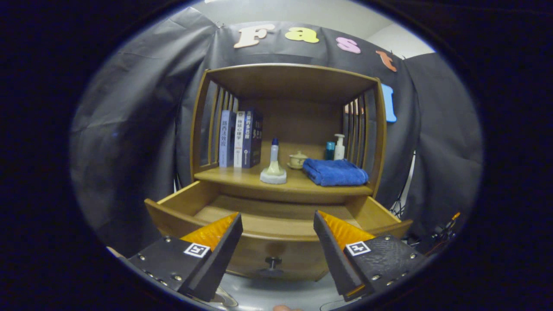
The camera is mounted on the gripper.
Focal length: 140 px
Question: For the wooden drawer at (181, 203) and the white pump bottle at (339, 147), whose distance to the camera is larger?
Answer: The white pump bottle

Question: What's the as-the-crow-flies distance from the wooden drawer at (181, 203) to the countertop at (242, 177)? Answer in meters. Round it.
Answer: Around 0.20 m

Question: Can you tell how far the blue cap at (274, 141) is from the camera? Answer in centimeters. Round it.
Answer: Around 59 cm

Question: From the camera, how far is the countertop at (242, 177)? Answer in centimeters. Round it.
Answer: Around 41 cm

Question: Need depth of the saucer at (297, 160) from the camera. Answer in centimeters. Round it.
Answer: Around 56 cm

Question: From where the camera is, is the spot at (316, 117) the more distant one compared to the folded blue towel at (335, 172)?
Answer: Yes

